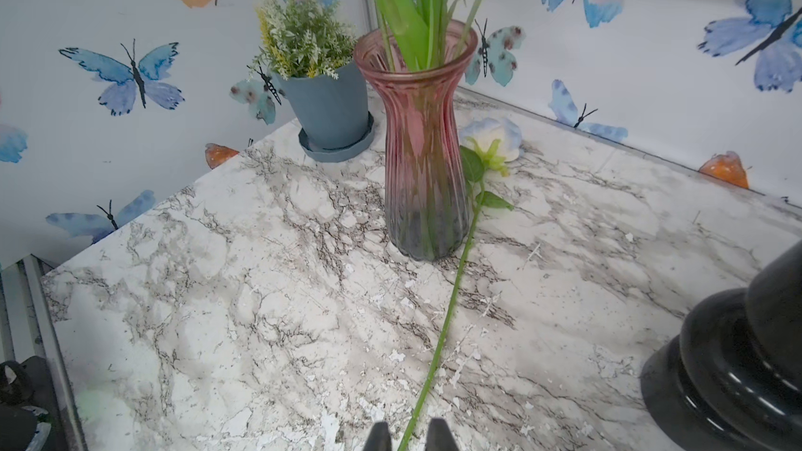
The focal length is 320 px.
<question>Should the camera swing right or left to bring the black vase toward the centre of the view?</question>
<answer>Right</answer>
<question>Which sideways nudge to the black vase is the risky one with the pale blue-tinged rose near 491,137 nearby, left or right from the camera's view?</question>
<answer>Left</answer>
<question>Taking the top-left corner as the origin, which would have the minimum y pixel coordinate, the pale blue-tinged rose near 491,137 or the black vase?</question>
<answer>The pale blue-tinged rose</answer>
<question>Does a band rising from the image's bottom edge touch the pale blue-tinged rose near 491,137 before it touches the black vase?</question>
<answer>No</answer>
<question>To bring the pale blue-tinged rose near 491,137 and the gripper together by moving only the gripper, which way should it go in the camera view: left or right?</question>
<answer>Right</answer>
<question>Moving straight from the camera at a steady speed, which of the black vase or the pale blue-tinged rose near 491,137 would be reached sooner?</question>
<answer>The black vase</answer>
